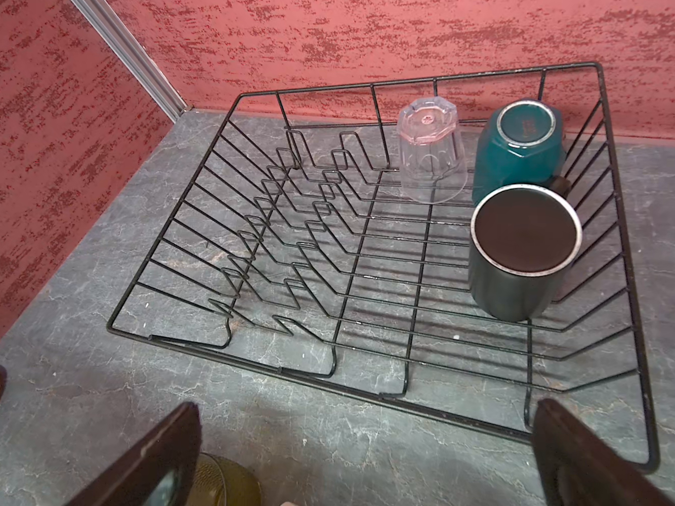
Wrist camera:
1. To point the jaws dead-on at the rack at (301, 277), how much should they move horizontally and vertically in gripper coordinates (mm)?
left: 69 mm / down: 153 mm
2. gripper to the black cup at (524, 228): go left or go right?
right
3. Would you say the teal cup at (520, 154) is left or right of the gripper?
right
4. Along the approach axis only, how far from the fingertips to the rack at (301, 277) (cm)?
28.9 cm
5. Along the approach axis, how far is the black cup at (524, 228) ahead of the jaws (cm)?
17.9 cm
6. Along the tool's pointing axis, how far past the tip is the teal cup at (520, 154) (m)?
0.225 m
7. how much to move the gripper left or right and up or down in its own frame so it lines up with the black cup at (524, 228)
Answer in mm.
right: 132 mm / down: 35 mm
